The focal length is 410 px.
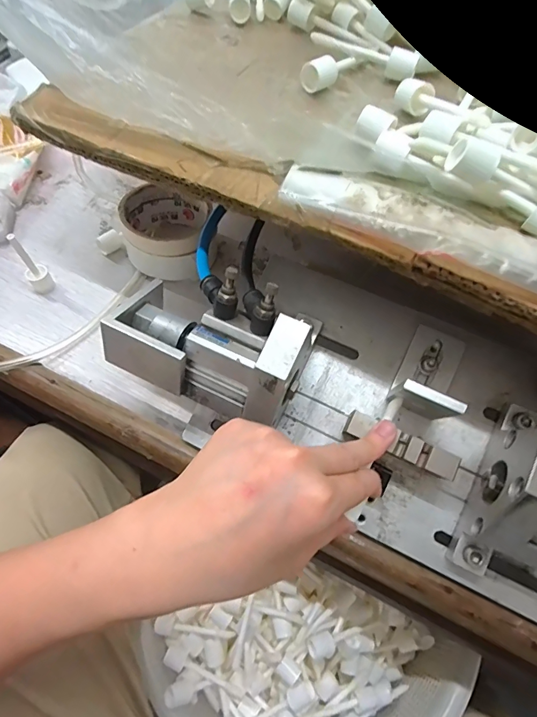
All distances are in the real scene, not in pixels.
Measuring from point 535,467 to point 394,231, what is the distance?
0.466ft

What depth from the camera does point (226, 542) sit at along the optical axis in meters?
0.173

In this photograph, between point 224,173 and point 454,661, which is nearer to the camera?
point 224,173

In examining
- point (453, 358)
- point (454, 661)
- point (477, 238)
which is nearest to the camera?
point (477, 238)

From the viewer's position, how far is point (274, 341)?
237 millimetres

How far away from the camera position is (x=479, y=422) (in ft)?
0.919

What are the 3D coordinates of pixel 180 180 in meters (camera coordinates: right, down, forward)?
(-0.054, -0.110, 0.251)

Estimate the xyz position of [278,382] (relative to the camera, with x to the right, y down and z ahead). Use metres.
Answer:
(0.006, 0.014, 0.236)

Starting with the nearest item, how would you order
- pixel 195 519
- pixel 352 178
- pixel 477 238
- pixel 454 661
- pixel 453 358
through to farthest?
1. pixel 195 519
2. pixel 477 238
3. pixel 352 178
4. pixel 453 358
5. pixel 454 661

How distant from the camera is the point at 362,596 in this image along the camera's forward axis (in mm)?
427

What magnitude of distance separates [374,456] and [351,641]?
0.271 m

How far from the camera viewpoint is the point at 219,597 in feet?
0.592

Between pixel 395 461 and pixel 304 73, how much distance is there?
0.280 m

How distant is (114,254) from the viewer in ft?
1.328

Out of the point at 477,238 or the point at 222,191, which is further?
the point at 222,191

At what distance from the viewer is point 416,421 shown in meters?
0.286

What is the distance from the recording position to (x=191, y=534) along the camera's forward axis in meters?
0.178

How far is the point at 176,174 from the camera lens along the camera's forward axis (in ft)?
0.821

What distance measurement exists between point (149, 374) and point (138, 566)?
0.124 metres

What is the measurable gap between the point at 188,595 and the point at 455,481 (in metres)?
0.192

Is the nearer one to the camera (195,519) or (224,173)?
(195,519)

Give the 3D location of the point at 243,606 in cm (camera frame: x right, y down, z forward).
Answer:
(-2.5, 23.8, 39.0)

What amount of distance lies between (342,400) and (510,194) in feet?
0.527
